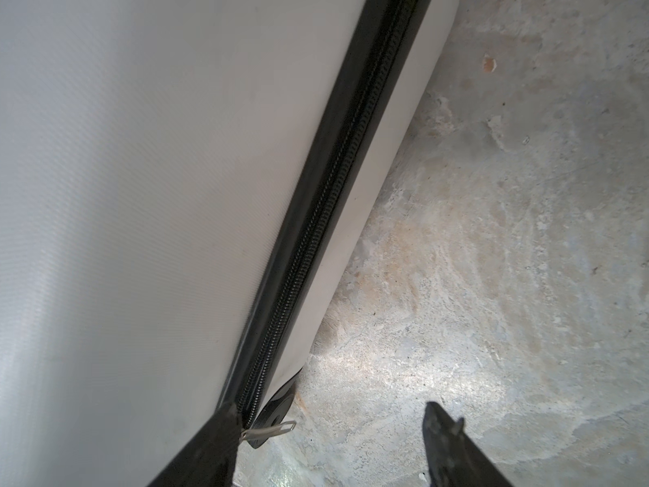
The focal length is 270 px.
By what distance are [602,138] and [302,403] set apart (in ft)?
1.017

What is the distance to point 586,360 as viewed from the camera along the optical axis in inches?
6.76

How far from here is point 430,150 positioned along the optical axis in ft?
0.694

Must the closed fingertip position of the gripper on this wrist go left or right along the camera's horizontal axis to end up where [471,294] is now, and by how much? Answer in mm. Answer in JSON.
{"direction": "right", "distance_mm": 111}

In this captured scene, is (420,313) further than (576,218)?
Yes

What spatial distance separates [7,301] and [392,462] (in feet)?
0.923

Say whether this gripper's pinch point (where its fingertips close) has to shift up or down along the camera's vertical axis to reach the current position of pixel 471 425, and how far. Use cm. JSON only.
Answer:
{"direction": "down", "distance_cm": 7.7}

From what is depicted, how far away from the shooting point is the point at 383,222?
23.2 centimetres

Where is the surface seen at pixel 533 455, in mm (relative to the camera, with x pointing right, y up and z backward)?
(151, -143, -187)

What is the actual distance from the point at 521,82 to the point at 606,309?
0.474ft

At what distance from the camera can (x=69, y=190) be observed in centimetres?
6.2

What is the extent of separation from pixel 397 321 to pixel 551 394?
0.111m

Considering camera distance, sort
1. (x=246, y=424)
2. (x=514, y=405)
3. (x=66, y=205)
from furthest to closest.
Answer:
(x=514, y=405) > (x=246, y=424) > (x=66, y=205)

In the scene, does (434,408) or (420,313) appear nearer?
(434,408)

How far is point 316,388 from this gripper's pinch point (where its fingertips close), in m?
0.200

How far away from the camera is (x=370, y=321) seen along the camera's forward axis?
24.1 centimetres

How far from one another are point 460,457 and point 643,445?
20.2cm

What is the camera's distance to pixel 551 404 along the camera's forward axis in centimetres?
18.1

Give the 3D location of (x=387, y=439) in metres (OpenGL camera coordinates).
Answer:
(0.057, -0.168, -0.238)

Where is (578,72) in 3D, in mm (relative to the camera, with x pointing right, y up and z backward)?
(152, 95, -170)

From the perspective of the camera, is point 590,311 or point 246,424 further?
point 590,311

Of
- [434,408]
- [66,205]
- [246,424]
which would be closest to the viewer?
[66,205]

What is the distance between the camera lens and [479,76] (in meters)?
0.195

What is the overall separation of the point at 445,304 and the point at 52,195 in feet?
0.730

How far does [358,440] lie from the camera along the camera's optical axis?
0.828 feet

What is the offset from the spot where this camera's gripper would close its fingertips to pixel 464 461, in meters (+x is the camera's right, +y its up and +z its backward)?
(0.035, 0.008, 0.029)

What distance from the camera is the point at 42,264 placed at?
65 millimetres
